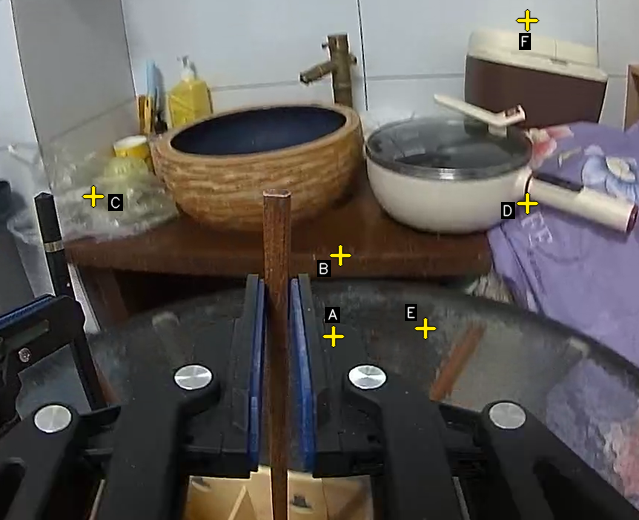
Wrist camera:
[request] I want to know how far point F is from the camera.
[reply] 87.1 cm
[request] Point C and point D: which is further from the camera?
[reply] point C
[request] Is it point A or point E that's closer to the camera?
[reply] point A
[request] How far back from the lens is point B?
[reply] 69.2 cm
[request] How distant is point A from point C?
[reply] 82.7 cm
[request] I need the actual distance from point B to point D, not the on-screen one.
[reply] 31.0 cm
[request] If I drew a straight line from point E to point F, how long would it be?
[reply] 78.5 cm
